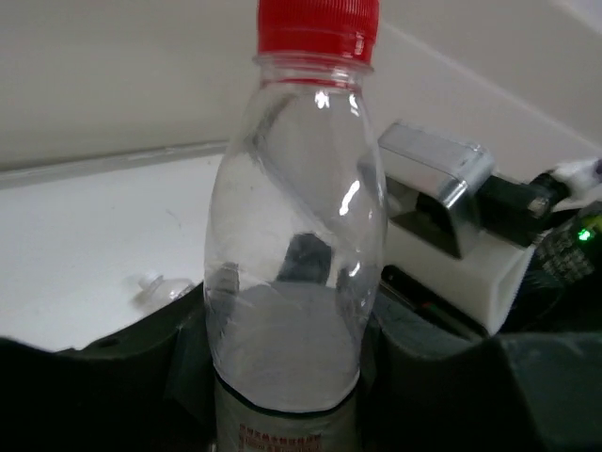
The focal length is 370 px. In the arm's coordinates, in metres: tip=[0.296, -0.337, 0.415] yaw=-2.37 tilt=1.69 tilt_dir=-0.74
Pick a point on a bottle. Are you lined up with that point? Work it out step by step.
Bottle: at (296, 236)
Going straight down, the gripper lands: below the image
Gap right in the image ≈ -0.022 m
Gap up in the image ≈ -0.040 m (as if seen from straight overhead; perspective puts the point's pixel above the landing spot)
Image right, in the arm's axes = (cos(yaw), sin(yaw)) = (cos(-2.37), sin(-2.37)) = (-0.717, -0.697)
Image up, in the arm's axes = (-sin(yaw), cos(yaw)) = (0.697, -0.717)
Move = gap right × image right + gap up × image up = -0.022 × (-0.717, -0.697) + (-0.040) × (0.697, -0.717) = (-0.012, 0.044) m
Target = tip + move = (0.296, -0.337) + (-0.012, 0.044) = (0.284, -0.293) m
Distance to move = √((-0.012)² + 0.044²) = 0.046 m
Lined up (within 0.02 m)? 0.046 ≥ 0.02, so no
